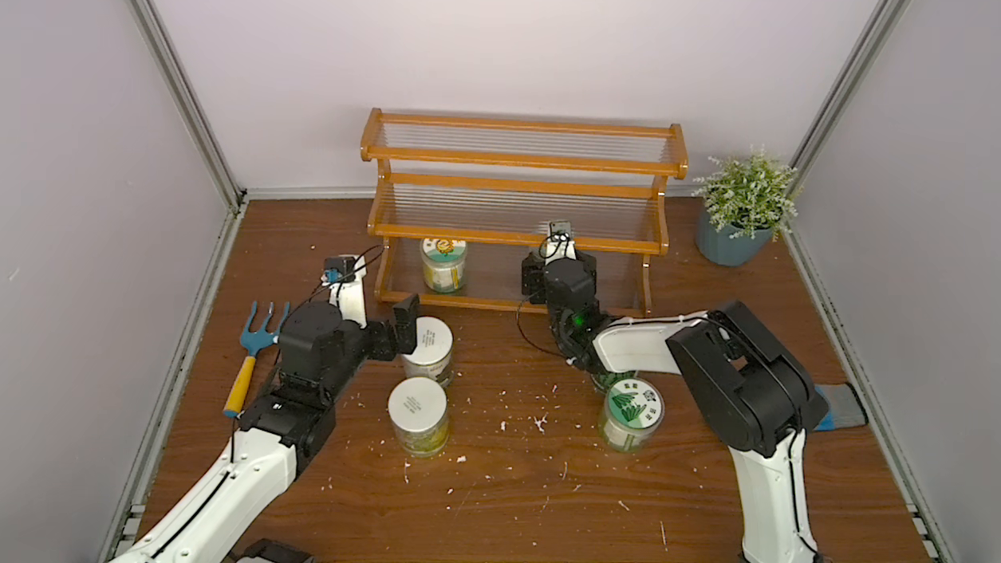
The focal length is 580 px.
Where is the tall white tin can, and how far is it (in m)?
(417, 406), 0.826 m
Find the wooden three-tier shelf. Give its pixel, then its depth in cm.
(497, 188), 97.8 cm
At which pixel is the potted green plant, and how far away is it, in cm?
(729, 228), 101.1 cm
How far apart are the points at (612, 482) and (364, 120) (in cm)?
67.0
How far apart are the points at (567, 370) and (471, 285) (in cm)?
35.0
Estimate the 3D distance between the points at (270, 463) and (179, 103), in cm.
76.6
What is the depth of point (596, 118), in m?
1.138
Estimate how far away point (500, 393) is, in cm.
94.8
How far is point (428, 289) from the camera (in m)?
1.058
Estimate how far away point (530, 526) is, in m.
0.817
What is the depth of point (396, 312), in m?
0.744
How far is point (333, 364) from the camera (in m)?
0.639
